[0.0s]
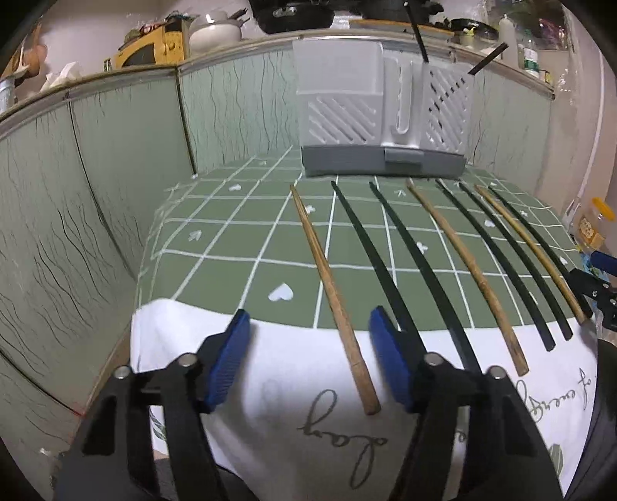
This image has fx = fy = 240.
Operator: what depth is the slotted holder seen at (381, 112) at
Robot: That's 23.8 cm.
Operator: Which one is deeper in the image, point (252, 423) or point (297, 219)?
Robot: Point (297, 219) is further.
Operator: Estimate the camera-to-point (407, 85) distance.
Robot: Looks like 21.3 cm.
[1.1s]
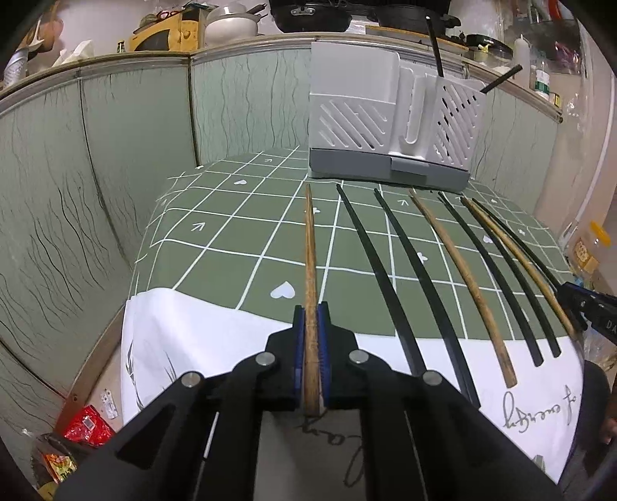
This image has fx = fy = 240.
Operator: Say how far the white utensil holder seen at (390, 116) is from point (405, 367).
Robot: Approximately 26.7 cm.
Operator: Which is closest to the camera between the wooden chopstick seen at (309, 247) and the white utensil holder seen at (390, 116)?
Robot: The nearer one is the wooden chopstick.
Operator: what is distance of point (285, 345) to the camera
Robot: It's 8.8 cm away.
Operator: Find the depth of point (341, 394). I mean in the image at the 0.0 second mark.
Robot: Somewhere near 9.3 cm.
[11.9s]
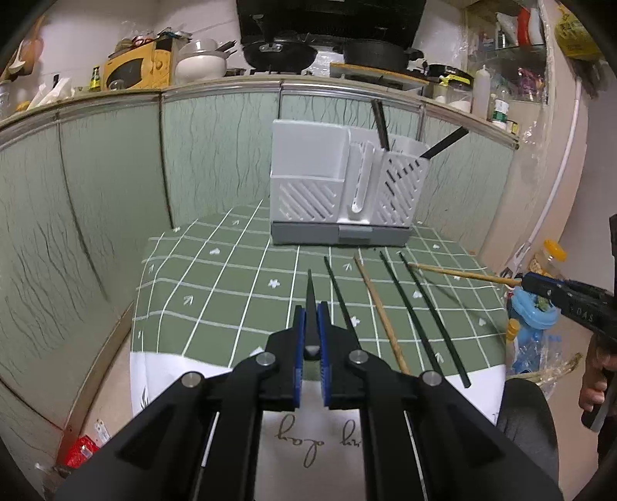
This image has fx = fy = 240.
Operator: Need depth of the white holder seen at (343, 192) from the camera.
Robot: It's about 33.8 cm away.
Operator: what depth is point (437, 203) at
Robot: Approximately 74.7 cm.
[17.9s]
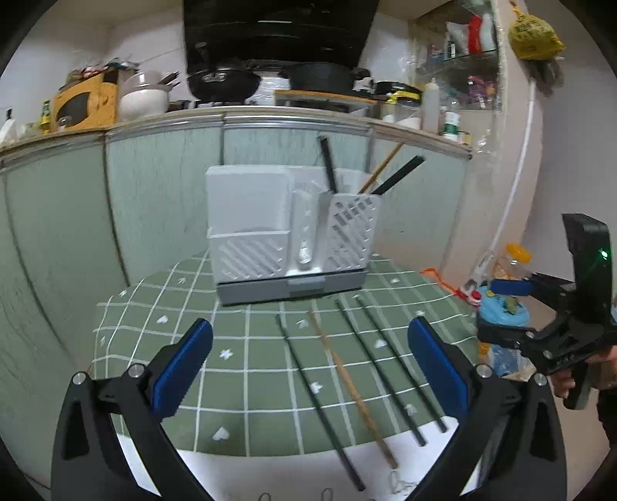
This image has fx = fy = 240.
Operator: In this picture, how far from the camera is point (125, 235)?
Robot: Estimated at 67.7 cm.
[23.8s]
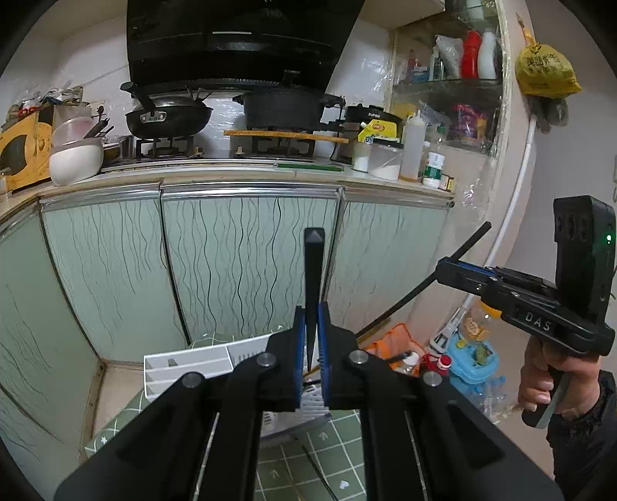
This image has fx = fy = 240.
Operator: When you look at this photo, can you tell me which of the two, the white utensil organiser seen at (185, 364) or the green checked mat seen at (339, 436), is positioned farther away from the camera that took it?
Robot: I'd go with the green checked mat.
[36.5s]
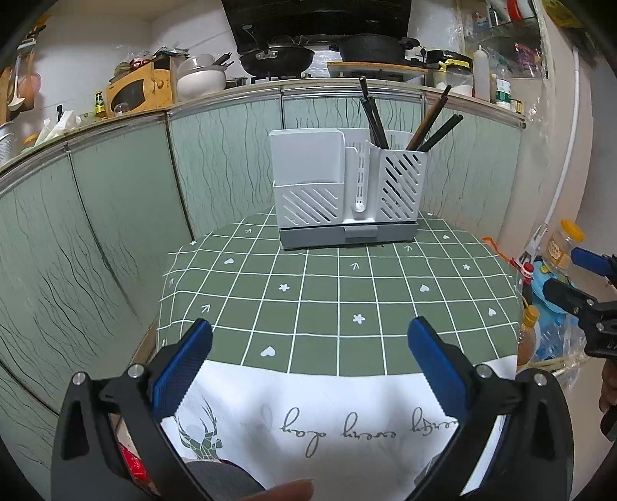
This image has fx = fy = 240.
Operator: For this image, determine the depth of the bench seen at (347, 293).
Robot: 30.1 cm from the camera.
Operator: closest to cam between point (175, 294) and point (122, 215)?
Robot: Should be point (175, 294).
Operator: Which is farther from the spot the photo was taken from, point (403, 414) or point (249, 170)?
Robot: My answer is point (249, 170).
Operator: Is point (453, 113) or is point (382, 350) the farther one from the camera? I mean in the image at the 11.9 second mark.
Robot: The more distant is point (453, 113).
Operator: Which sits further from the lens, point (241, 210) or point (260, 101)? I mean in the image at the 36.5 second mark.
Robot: My answer is point (241, 210).
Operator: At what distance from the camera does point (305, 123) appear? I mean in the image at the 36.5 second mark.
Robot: 66.2 cm, roughly.
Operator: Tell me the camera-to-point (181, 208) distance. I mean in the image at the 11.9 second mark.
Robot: Point (181, 208) sits about 83.9 cm away.
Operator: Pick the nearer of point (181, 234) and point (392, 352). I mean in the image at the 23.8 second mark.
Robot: Point (181, 234) is closer to the camera.
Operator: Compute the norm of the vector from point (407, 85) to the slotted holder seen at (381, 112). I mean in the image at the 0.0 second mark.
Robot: Looks like 5.2 cm.
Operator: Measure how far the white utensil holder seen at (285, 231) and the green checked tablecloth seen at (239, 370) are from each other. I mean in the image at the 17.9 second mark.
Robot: Estimated: 17.9 cm.
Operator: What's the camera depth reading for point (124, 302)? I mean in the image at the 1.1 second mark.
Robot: Looks like 54.5 cm.
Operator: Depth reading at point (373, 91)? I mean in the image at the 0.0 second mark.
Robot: The camera is 22.6 cm from point (373, 91).
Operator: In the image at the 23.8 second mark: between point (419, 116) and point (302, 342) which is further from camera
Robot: Point (419, 116) is farther.
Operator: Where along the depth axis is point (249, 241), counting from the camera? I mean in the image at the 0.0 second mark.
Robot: Depth: 19.0 cm.
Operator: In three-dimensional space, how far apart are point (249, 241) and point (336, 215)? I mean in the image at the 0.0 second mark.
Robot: About 8.1 cm, straight-line.
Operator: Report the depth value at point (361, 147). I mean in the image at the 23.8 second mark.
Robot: I'd estimate 69.8 cm.
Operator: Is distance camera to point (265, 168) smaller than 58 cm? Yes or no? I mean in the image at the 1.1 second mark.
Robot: Yes
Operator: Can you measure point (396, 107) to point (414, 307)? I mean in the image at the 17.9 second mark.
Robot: I get 73.9 cm.
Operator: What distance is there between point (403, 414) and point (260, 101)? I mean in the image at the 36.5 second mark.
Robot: approx 82.2 cm
